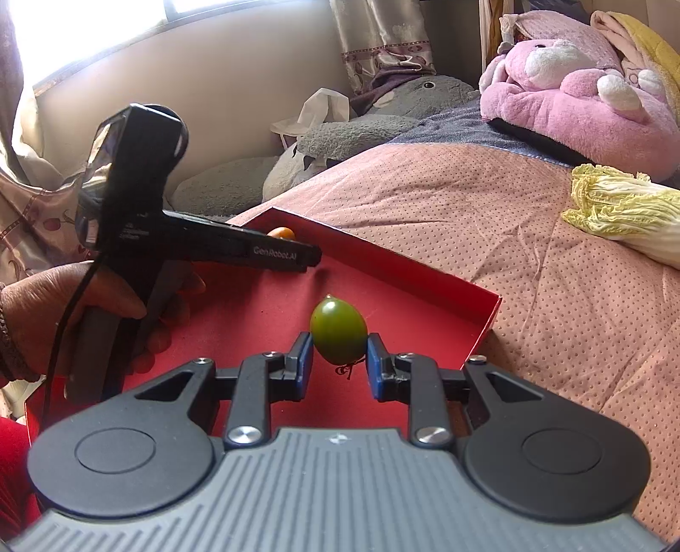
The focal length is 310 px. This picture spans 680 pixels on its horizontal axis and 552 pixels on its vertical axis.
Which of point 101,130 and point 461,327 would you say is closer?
point 101,130

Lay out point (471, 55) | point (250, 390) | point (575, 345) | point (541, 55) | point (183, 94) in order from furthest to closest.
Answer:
1. point (471, 55)
2. point (183, 94)
3. point (541, 55)
4. point (575, 345)
5. point (250, 390)

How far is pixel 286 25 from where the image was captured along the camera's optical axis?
1024mm

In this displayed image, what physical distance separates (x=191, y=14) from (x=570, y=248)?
131.7cm

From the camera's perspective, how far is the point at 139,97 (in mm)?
815

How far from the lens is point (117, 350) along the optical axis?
0.153 metres

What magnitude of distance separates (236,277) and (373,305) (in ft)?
0.442

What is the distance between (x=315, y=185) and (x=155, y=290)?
26.8 centimetres

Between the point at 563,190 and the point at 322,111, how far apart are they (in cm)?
94.3

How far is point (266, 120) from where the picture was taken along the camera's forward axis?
1.176 m

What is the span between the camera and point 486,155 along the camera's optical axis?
0.378 meters

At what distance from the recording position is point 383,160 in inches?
16.56

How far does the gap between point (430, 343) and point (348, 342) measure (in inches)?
3.85

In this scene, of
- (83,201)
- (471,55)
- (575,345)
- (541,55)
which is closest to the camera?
(83,201)

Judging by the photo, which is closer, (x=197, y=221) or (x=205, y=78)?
(x=197, y=221)

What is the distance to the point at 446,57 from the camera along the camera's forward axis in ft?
4.466

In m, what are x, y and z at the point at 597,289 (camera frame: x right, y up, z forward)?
(0.215, -0.019, 0.200)

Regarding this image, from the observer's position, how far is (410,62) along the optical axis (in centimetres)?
108.8

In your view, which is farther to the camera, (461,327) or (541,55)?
(541,55)

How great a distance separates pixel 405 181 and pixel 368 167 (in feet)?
0.236

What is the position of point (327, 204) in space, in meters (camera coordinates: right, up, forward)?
(-0.014, 0.070, 0.354)

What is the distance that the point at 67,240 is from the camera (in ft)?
2.016

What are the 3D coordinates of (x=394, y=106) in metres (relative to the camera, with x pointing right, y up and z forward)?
(0.199, 0.585, 1.043)
